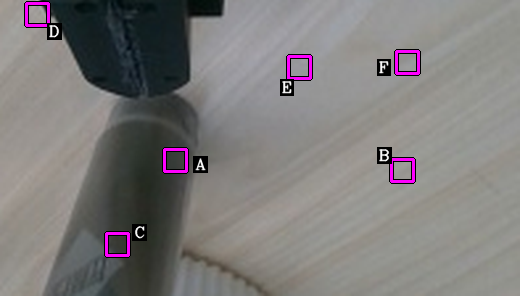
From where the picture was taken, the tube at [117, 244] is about 17.8 centimetres away.
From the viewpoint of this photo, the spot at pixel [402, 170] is 25.1 centimetres away.
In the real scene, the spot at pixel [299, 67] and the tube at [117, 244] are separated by 9.5 centimetres, point to point.
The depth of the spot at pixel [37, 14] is 20.8 centimetres.
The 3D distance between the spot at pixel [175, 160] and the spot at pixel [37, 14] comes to 7.7 centimetres.
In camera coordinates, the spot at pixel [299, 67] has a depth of 22.1 centimetres.
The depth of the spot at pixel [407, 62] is 21.8 centimetres.
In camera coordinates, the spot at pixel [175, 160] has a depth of 20.8 centimetres.
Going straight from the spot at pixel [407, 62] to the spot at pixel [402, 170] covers 5.3 centimetres.
